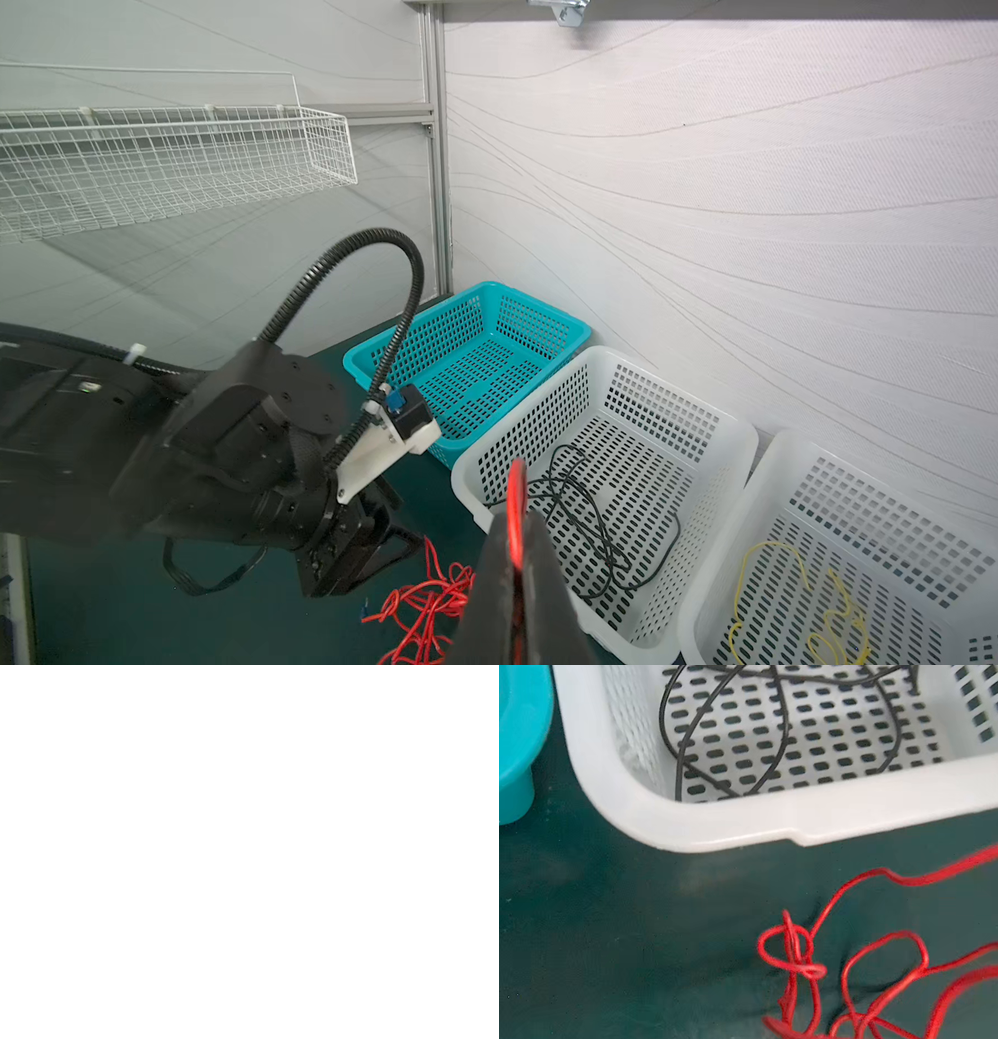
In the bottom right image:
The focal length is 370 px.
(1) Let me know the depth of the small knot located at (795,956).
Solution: 8.2 inches
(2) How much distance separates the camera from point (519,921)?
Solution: 7.2 inches
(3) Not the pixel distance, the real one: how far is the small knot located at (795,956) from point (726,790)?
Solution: 3.8 inches
